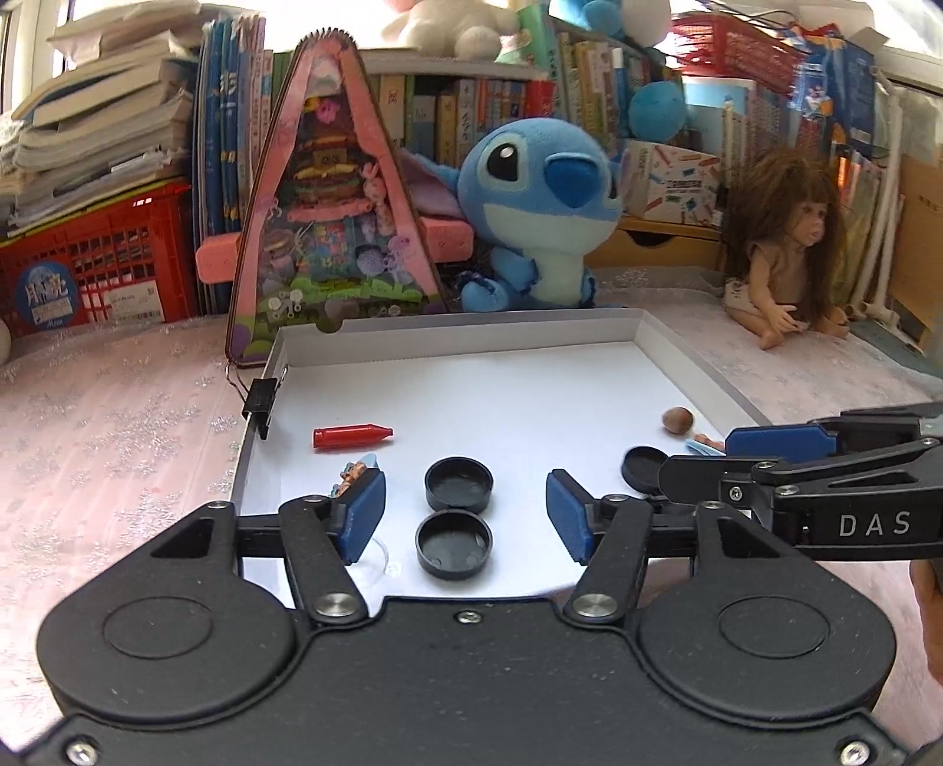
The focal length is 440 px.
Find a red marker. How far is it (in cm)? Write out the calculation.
Pixel: (342, 437)
Opposite edges: (312, 440), (392, 432)
Size in the image = sqrt((392 - 312)^2 + (440 - 432)^2) = 80 px
True size ≈ 4.5 cm
Distance = focal length * true size / size in the image = 440 * 4.5 / 80 = 24.8 cm
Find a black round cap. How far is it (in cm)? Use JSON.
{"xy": [453, 541], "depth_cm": 18.6}
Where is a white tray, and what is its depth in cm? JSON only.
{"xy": [528, 395], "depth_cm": 29.7}
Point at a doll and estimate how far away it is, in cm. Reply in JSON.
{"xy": [784, 214], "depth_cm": 38.0}
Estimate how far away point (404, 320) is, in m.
0.317
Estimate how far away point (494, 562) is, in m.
0.184
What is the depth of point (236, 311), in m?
0.291
